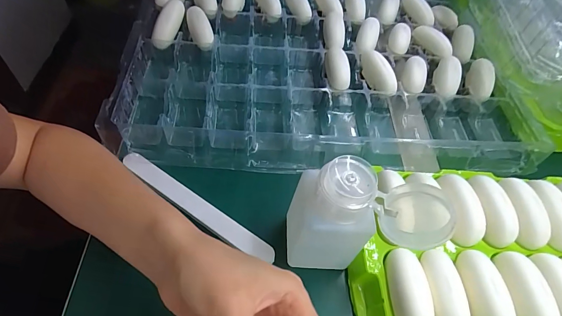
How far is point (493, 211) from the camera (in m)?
0.281
